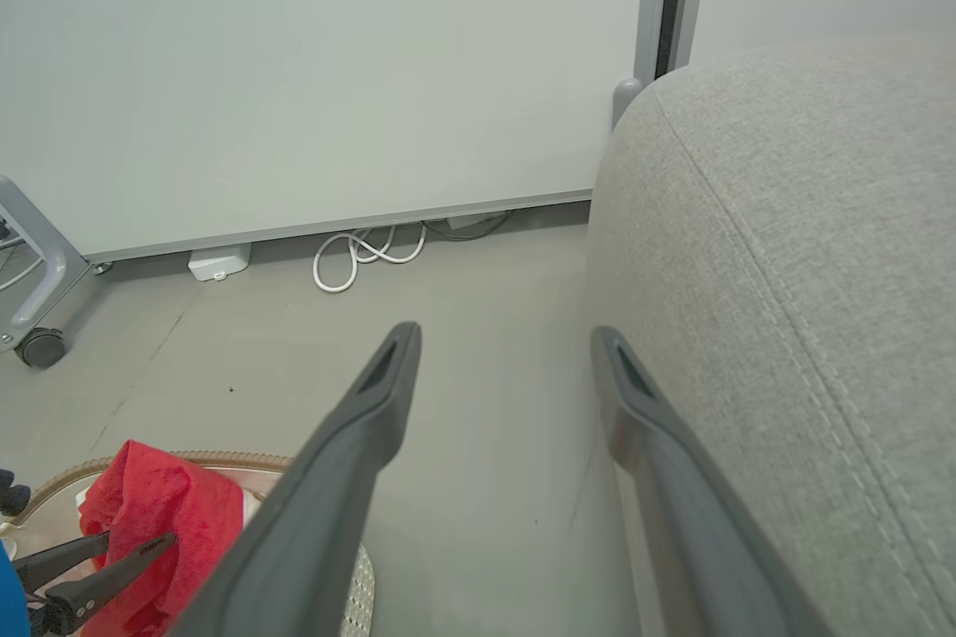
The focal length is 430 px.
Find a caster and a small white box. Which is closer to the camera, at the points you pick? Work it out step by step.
Caster: at (38, 348), depth ≈ 63.9 cm
Small white box: at (219, 261), depth ≈ 75.6 cm
Depths: 63.9 < 75.6
Answer: caster
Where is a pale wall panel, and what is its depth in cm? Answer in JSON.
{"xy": [301, 115], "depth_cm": 58.4}
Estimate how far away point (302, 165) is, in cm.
63.6
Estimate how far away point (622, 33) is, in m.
0.532
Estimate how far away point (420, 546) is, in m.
0.423
